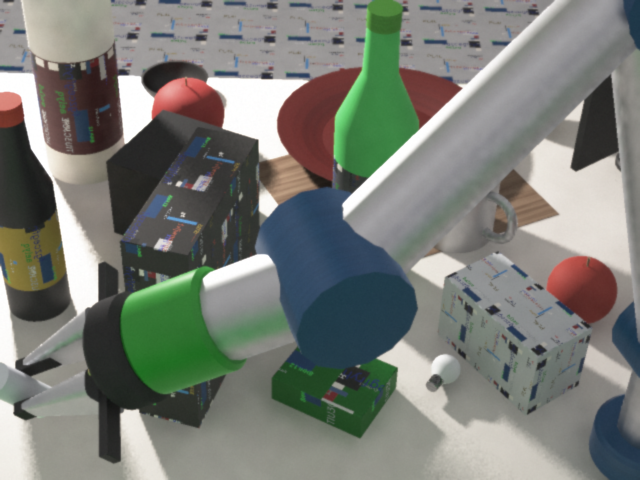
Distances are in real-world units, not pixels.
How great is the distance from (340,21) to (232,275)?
260.2 centimetres

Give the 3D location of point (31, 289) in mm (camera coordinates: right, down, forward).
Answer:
(-268, 46, 1077)

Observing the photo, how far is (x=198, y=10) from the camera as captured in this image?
318.5cm

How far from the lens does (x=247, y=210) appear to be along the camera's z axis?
1012 mm

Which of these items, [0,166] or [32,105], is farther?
[32,105]

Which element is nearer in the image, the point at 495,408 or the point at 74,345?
the point at 74,345

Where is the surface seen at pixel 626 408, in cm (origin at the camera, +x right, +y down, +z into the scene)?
(25.2, 13.9, 95.3)

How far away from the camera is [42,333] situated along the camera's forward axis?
109.3 cm

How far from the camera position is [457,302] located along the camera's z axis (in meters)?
1.054

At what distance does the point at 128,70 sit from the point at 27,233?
6.454ft

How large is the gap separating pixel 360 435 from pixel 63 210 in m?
0.435

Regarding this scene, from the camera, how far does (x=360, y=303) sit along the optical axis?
596 millimetres

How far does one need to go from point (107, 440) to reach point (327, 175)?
0.648 m

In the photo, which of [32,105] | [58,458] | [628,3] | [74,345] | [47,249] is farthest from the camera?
[32,105]

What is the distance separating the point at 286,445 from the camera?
99.7 centimetres

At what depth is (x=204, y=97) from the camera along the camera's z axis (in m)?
1.279

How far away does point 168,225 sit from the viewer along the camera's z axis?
90.6 cm
